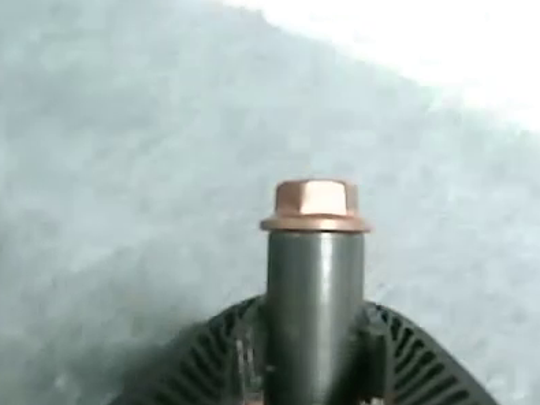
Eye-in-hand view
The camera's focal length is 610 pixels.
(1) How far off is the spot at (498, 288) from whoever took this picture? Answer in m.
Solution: 0.299 metres
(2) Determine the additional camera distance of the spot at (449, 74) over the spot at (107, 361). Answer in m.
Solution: 0.188 metres
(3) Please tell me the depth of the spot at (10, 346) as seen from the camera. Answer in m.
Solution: 0.242 metres
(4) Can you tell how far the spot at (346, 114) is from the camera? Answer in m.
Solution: 0.395 metres
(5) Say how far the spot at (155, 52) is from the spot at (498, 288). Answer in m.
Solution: 0.261 metres
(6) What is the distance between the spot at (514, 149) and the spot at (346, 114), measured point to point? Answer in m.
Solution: 0.115 metres
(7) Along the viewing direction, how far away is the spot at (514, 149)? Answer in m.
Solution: 0.394 metres
